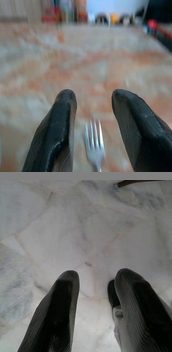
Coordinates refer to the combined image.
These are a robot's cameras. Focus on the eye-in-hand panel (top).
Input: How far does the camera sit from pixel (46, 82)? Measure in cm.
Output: 29.3
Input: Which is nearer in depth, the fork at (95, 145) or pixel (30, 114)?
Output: fork at (95, 145)
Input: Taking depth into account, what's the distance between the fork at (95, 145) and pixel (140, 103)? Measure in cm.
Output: 12.8
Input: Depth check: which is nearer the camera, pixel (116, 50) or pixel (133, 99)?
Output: pixel (133, 99)
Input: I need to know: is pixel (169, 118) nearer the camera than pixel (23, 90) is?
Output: yes
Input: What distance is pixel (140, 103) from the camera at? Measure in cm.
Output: 7.5
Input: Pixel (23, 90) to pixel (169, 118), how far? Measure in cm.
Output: 25.6
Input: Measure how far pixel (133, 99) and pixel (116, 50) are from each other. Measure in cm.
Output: 39.8
